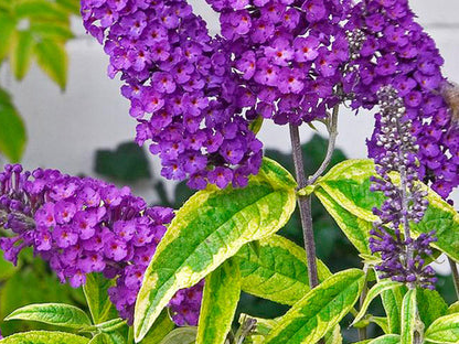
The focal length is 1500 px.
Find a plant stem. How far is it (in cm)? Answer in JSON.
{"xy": [305, 206], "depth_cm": 59.9}
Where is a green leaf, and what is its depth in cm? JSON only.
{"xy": [212, 235], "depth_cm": 57.2}
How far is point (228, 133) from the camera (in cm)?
56.5
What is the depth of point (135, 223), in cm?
58.1
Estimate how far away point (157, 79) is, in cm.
56.0
